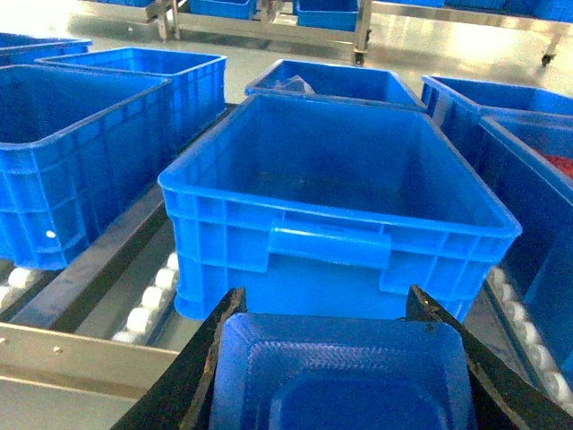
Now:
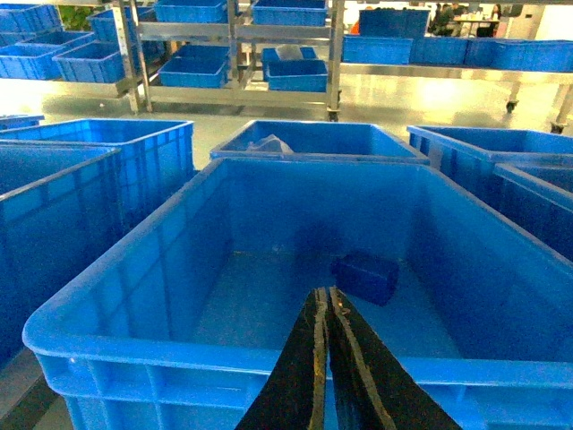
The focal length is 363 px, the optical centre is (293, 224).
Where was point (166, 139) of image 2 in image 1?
[204, 72]
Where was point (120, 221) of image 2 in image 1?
[169, 140]
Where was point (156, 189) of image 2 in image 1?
[194, 117]
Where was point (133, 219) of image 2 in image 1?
[177, 140]
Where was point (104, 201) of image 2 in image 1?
[159, 122]
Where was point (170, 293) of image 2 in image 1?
[219, 187]
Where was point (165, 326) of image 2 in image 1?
hidden
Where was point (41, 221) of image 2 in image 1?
[123, 132]
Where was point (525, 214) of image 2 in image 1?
[492, 159]
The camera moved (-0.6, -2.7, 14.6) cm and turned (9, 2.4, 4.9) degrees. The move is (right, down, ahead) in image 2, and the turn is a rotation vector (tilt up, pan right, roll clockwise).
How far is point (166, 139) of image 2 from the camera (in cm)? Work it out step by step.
In image 1: (204, 72)
Lens distortion: small
With the camera's turn undone = (204, 72) rotated by (-9, -2.4, -4.9) degrees = (183, 142)
Disparity in x = 183 - 166 = 17 px
Pixels from centre = 183 - 293 = -110 px
Depth = (focal length · move right - pixels from centre · move ahead) / disparity = (363 · (-0.6) - (-110) · 14.6) / 17 = (-217.8 - (-1606)) / 17 = 1388.2 / 17 = 81.7 cm
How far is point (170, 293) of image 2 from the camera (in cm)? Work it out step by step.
In image 1: (219, 187)
Lens distortion: small
With the camera's turn undone = (219, 187) rotated by (-9, -2.4, -4.9) degrees = (203, 251)
Disparity in y = 251 - 293 = -42 px
Pixels from centre = 251 - 224 = 27 px
Depth = (focal length · move down - pixels from centre · move ahead) / disparity = (363 · (-2.7) - 27 · 14.6) / (-42) = (-980.1 - 394.2) / (-42) = -1374.3 / (-42) = 32.7 cm
